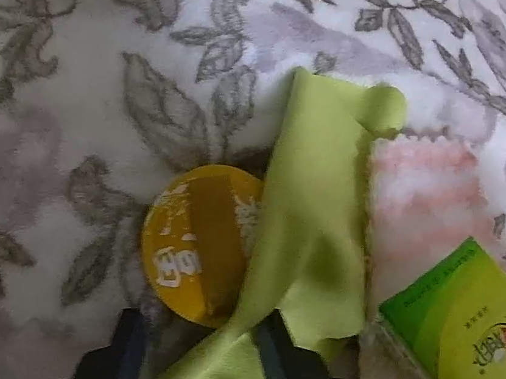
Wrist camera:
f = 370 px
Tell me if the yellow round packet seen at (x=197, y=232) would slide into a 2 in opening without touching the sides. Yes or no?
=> yes
